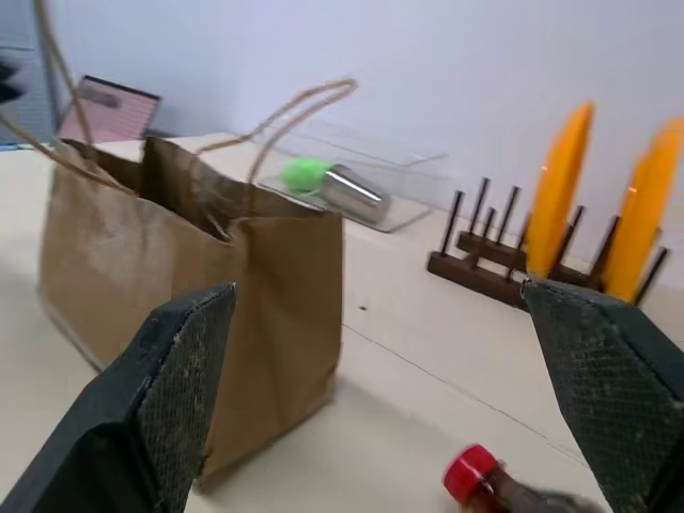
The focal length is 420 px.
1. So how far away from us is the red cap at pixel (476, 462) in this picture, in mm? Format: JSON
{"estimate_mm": 212}
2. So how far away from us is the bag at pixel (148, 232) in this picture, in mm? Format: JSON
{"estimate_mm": 214}
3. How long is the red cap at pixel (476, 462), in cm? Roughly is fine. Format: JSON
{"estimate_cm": 3}
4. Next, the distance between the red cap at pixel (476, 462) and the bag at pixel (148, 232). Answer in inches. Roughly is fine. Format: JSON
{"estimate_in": 8}
